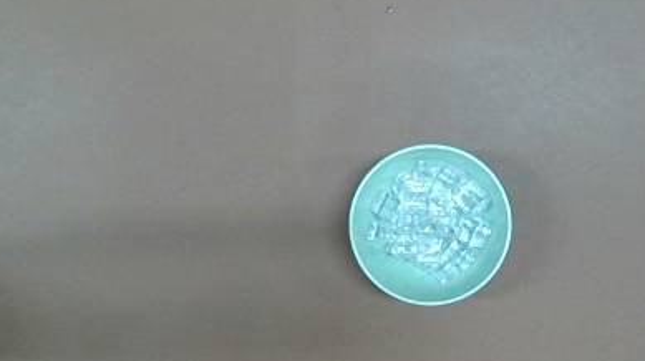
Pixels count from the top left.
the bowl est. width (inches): 5
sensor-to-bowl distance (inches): 22
